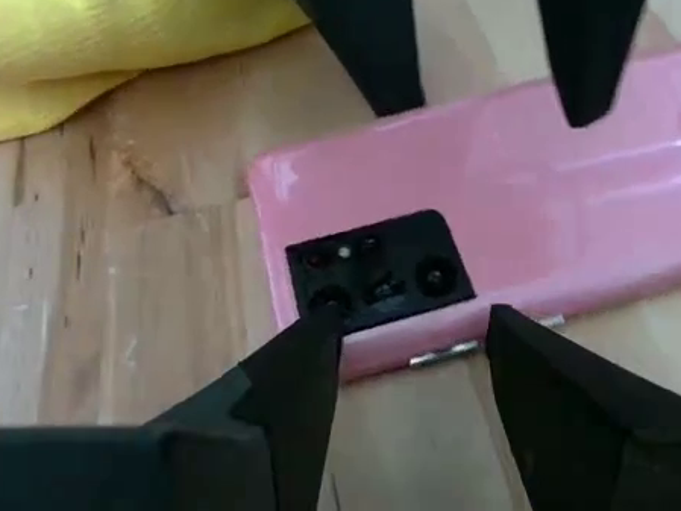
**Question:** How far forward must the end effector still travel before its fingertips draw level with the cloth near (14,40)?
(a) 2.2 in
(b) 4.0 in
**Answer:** (a) 2.2 in

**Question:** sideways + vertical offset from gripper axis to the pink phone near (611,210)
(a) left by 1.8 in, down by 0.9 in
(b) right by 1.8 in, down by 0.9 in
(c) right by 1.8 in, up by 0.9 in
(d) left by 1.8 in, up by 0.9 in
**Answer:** (c) right by 1.8 in, up by 0.9 in

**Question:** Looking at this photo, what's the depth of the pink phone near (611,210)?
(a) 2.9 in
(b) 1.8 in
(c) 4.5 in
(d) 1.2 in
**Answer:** (c) 4.5 in

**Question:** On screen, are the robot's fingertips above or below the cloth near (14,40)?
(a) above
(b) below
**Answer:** (b) below

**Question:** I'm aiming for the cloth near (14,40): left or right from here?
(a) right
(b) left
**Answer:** (b) left

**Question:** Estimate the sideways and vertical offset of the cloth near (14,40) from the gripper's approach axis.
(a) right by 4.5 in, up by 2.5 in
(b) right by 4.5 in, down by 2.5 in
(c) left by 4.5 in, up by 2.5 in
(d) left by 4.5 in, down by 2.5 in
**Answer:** (c) left by 4.5 in, up by 2.5 in

